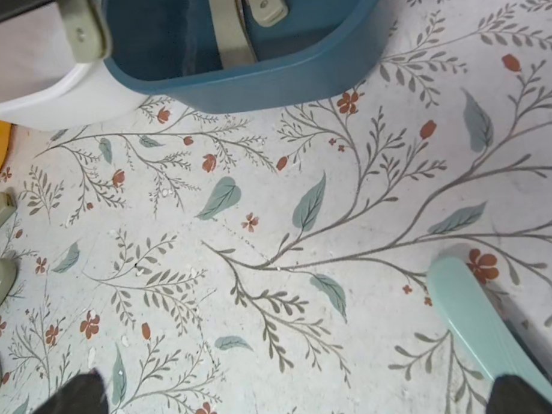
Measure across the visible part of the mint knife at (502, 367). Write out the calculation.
Real size ~ 2.0 cm
Edge pixels: (486, 380), (524, 351)
Size in the image = sqrt((524 - 486)**2 + (380 - 351)**2) = 48 px
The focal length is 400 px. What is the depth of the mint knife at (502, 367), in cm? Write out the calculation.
Depth = focal length * real size / size in the image = 400 * 2.0 / 48 = 16.7 cm
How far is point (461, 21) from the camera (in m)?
0.22
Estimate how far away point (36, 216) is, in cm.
32.0
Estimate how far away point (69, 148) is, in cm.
32.3
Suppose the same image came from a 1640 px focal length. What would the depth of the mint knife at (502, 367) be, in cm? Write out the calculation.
Depth = focal length * real size / size in the image = 1640 * 2.0 / 48 = 68.3 cm
